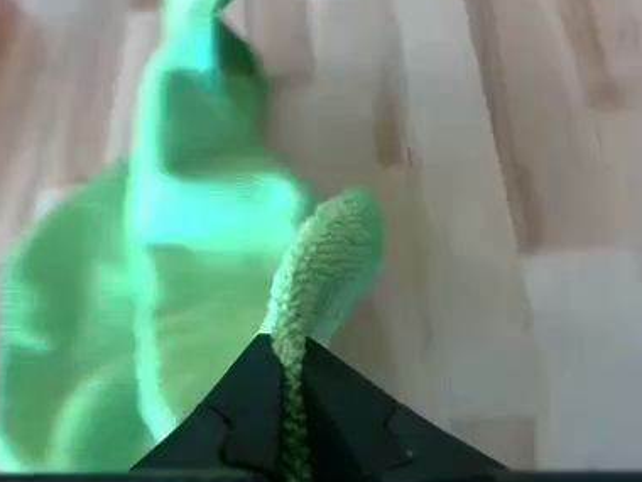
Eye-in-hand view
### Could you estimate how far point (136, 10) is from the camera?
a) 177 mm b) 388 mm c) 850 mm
b

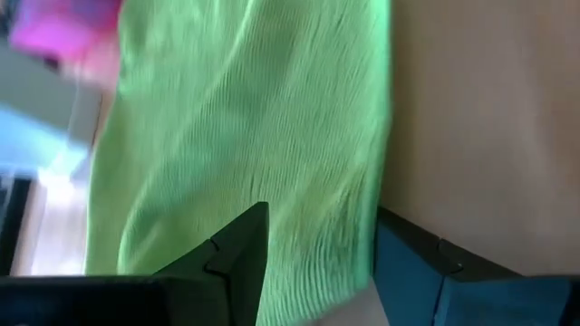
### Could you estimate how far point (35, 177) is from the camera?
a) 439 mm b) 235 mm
a

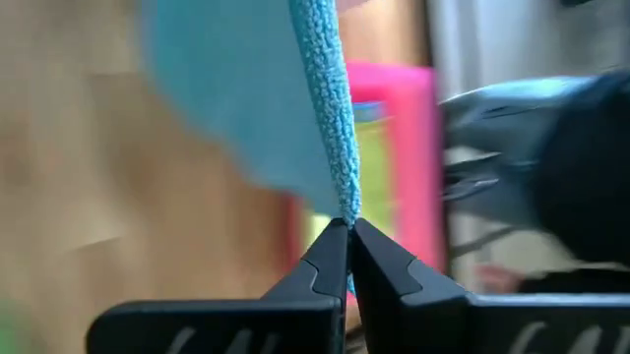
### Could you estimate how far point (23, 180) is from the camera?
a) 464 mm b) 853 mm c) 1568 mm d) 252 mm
d

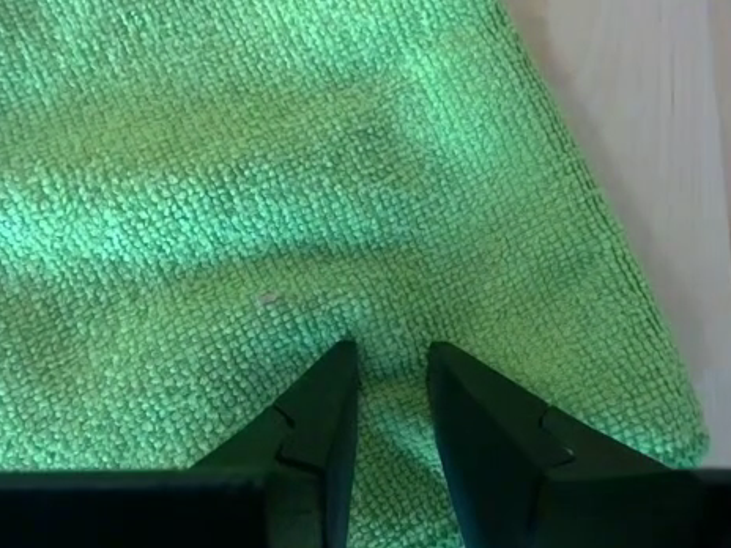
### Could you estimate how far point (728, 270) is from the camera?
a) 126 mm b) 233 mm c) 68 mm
a

